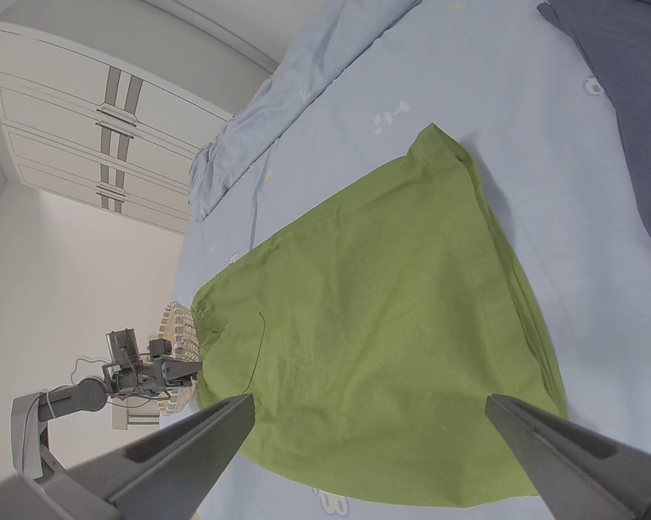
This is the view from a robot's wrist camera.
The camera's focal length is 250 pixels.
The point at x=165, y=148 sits 1325 mm from the camera.
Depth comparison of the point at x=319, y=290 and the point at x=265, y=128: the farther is the point at x=265, y=128.
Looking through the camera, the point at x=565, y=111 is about 121 mm away.
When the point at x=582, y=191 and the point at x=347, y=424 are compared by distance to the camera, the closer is the point at x=582, y=191.
